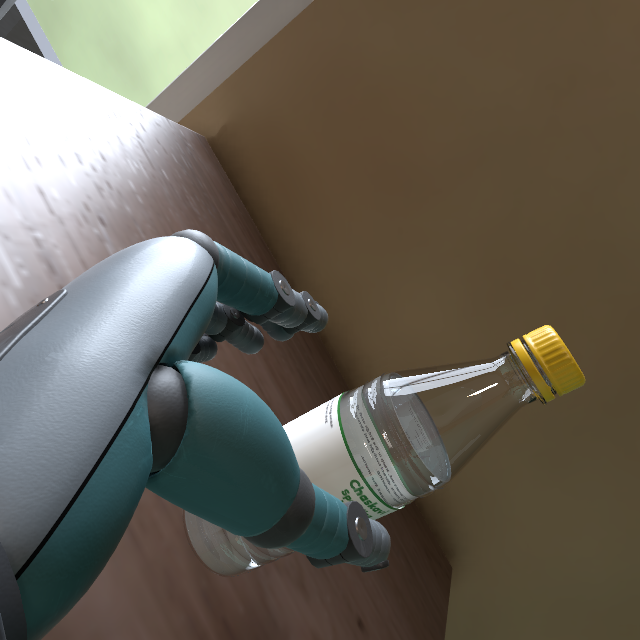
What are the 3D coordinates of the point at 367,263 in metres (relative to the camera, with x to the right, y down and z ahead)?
(0.058, -0.069, 0.580)

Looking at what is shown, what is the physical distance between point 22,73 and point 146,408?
38.5cm

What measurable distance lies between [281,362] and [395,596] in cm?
23.2

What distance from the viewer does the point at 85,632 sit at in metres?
0.194

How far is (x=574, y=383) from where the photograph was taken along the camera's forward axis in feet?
0.681

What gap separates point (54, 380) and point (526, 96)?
561 millimetres

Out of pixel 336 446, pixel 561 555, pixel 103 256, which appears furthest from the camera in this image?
pixel 561 555

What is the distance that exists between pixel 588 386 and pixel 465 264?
18.5 centimetres

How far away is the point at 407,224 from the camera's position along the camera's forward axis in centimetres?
56.0

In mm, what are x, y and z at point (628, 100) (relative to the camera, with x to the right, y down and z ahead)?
(310, -220, 478)

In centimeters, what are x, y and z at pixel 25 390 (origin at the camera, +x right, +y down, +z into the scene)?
(-4.7, 1.1, 7.7)

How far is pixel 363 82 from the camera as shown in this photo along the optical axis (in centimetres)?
56.2

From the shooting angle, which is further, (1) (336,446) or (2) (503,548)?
(2) (503,548)

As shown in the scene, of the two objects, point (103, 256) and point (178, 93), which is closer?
point (103, 256)

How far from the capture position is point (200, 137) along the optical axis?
0.604 metres

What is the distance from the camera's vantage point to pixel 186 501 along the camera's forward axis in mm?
101

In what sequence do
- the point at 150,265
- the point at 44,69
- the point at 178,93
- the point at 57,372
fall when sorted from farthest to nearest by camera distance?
the point at 178,93 → the point at 44,69 → the point at 150,265 → the point at 57,372

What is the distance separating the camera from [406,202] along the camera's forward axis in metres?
0.558

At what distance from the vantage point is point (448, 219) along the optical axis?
0.544 meters

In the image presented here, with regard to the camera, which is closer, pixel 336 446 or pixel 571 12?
pixel 336 446

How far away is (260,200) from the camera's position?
619mm

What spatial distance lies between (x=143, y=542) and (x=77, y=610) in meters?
0.044

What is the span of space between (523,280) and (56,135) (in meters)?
0.463
